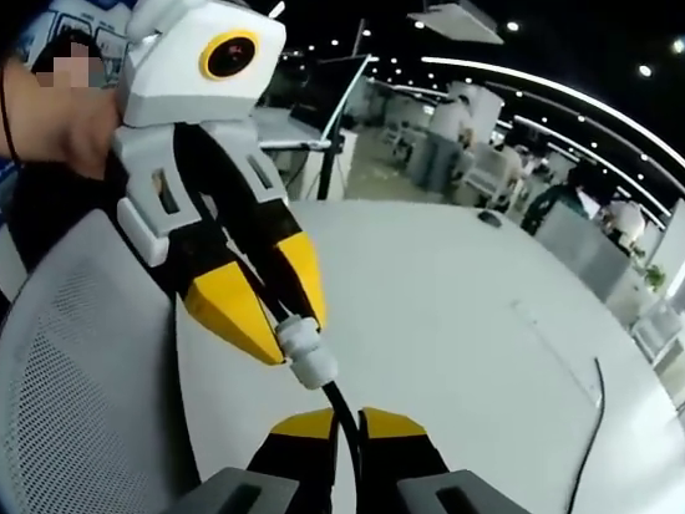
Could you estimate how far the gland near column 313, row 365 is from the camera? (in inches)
Estimated at 4.0 in.
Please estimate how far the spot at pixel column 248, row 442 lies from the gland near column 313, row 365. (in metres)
Roughly 0.171 m in a straight line.
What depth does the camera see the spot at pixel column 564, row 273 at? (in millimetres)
Approximately 709 mm.
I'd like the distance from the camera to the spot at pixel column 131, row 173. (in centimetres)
The camera is 8.0 cm from the spot at pixel column 131, row 173.
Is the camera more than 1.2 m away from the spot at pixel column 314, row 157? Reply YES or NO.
YES.
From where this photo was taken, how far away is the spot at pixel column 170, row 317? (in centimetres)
The depth is 29.4 cm.
